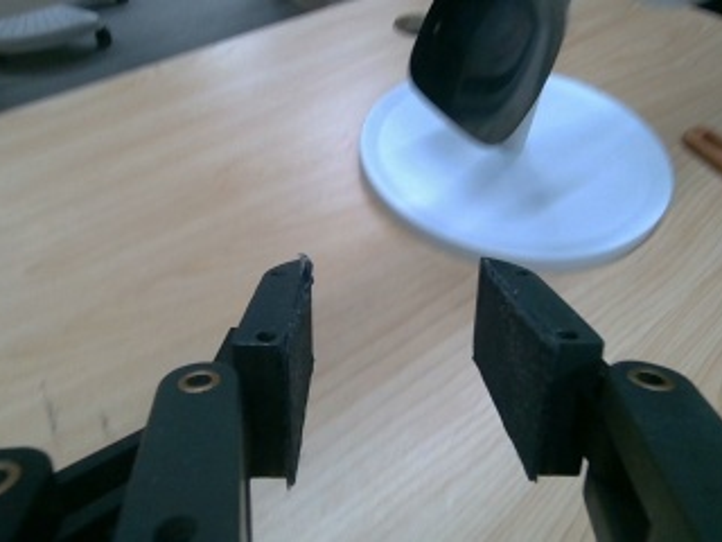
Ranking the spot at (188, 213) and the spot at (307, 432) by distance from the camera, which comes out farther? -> the spot at (188, 213)
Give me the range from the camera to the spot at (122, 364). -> 244 mm
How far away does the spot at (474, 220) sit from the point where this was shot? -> 297 mm
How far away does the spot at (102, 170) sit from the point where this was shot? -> 338 mm
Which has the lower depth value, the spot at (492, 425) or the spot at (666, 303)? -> the spot at (492, 425)
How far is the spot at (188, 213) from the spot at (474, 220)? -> 180 mm
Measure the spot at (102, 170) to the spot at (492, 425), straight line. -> 302 mm
